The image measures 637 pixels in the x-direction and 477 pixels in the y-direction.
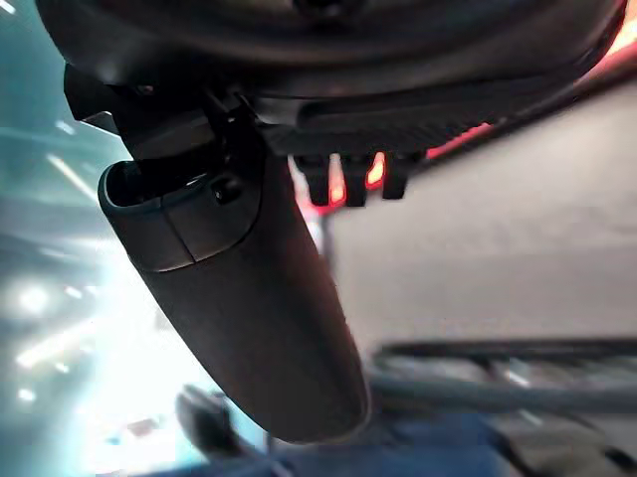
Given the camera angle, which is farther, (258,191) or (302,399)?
(302,399)

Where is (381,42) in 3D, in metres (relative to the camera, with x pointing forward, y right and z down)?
(0.043, 0.009, -0.030)

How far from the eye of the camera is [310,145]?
0.070 metres

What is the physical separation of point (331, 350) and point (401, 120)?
62 millimetres

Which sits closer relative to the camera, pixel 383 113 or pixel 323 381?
pixel 383 113

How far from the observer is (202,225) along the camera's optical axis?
0.065 meters

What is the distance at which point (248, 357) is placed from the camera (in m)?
0.081

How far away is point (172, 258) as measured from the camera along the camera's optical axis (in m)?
0.067

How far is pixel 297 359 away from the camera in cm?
8.3

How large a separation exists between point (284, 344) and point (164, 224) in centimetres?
4.3

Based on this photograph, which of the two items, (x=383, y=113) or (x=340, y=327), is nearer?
(x=383, y=113)

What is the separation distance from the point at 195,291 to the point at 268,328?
0.021 meters

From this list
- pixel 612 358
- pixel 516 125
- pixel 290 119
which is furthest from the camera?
pixel 516 125

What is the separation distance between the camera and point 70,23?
0.040 m

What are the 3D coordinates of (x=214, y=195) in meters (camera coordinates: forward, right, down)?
(0.063, -0.022, -0.011)

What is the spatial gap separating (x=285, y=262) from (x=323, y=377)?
36 mm

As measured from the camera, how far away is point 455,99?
54mm

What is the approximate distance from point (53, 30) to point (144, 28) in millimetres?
14

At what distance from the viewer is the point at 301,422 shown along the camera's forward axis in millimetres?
98

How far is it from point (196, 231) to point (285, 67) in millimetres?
38

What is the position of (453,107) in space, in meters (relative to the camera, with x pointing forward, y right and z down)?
(0.055, 0.025, -0.026)

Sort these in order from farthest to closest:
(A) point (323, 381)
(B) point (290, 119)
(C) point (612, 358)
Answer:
(C) point (612, 358) → (A) point (323, 381) → (B) point (290, 119)

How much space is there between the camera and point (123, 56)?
0.042m
